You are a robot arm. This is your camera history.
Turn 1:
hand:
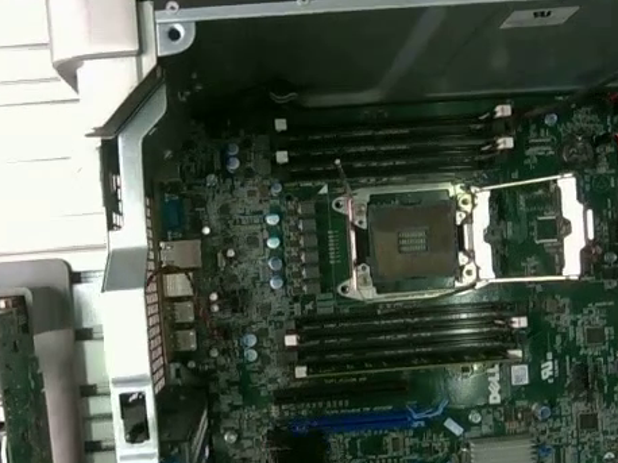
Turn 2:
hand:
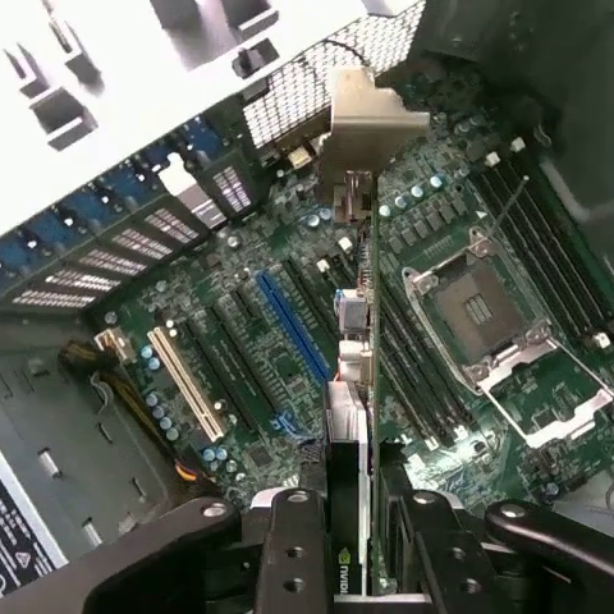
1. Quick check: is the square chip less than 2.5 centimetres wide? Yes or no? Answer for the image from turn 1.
No.
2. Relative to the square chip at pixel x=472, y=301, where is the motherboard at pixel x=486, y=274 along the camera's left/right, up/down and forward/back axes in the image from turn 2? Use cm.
Right 0.9 centimetres, up 1.9 centimetres and back 0.2 centimetres.
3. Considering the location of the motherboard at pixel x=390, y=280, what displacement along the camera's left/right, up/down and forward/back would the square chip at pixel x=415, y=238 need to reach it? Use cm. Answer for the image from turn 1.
Left 1.6 centimetres, down 2.8 centimetres and back 0.1 centimetres.
